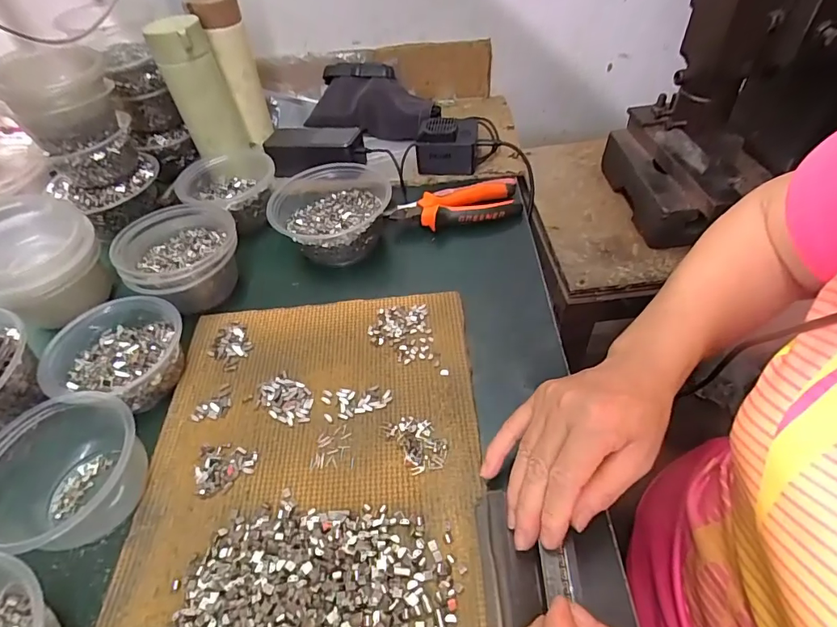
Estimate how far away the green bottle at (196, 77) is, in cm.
57.8
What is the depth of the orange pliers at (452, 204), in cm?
56.8
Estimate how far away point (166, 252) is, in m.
0.46
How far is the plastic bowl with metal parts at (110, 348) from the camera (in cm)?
42.5
